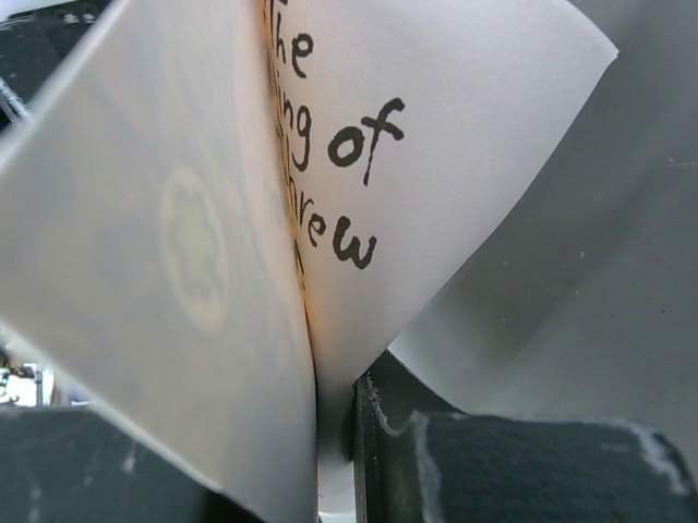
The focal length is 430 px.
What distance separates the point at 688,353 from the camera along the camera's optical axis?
142mm

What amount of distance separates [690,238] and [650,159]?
0.104ft

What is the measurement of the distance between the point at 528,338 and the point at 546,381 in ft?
0.064

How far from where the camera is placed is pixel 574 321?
0.172 metres

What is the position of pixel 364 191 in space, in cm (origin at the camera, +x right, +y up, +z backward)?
(0.4, 1.7, -9.7)

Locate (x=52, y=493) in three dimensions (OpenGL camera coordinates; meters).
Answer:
(-0.021, -0.016, -0.030)

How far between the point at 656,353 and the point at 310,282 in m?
0.130

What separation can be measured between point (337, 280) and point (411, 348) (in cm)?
15.4

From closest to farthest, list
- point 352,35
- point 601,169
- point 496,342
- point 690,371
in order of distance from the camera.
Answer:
1. point 352,35
2. point 690,371
3. point 601,169
4. point 496,342

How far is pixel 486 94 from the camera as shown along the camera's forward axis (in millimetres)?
93

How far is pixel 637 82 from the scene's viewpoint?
0.158 metres

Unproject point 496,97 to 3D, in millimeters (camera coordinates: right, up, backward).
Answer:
(33, 37, -94)

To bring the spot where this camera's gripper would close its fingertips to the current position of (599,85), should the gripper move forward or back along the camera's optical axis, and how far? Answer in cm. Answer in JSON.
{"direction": "forward", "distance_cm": 2.0}

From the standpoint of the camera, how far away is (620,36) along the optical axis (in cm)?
16.3

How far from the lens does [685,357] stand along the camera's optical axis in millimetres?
142

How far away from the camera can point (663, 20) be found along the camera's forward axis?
0.152 metres

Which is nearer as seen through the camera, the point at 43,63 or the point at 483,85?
the point at 483,85

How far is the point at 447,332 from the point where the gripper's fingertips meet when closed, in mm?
93

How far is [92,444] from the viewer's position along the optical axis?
1.26 inches

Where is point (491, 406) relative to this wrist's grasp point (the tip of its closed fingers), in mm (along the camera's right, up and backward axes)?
(71, -47, -51)

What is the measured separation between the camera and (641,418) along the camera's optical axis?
151mm

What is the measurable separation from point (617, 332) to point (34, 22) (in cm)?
24.2

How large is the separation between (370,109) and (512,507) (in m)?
0.083

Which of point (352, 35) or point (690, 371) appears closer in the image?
point (352, 35)

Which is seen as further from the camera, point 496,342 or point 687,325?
point 496,342

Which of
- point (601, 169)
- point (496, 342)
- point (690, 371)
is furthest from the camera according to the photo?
point (496, 342)

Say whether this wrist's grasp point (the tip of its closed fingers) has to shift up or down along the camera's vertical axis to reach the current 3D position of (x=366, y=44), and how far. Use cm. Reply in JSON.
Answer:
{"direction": "up", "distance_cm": 6.8}
